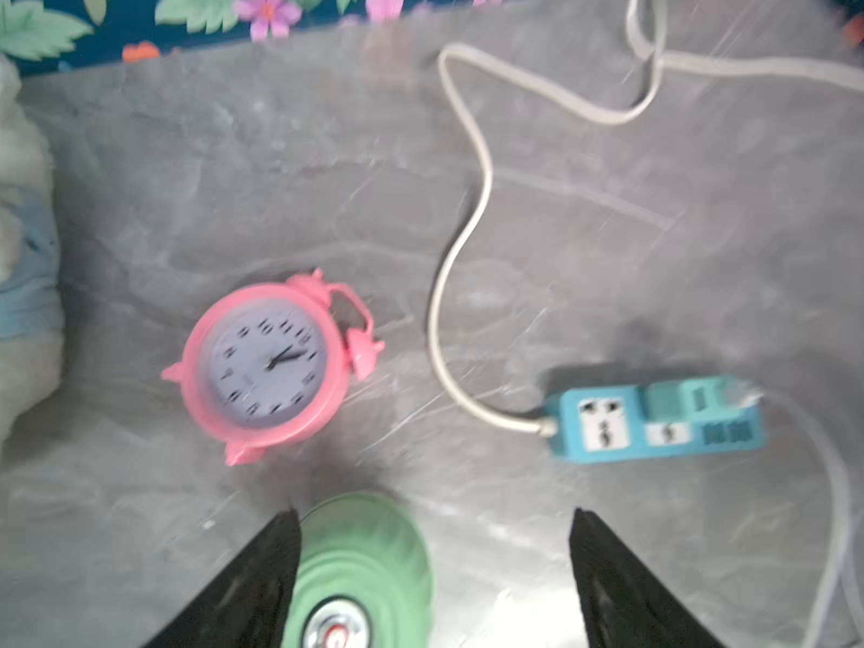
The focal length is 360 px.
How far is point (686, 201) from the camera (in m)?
0.375
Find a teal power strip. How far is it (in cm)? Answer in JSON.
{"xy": [692, 415], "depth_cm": 23.6}
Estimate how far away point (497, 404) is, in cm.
29.4
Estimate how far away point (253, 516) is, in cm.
25.4
